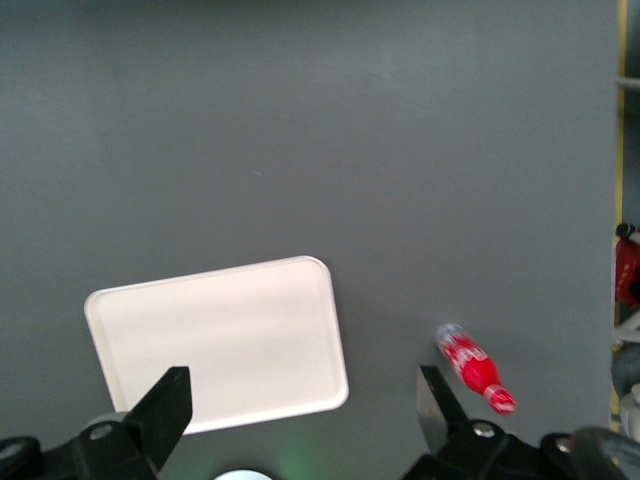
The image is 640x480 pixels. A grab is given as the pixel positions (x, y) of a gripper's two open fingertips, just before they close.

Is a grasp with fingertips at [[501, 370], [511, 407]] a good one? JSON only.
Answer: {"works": true}

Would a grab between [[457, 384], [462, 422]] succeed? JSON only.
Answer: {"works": false, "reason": "misses"}

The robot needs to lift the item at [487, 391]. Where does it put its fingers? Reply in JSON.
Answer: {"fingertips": [[479, 398], [510, 386]]}

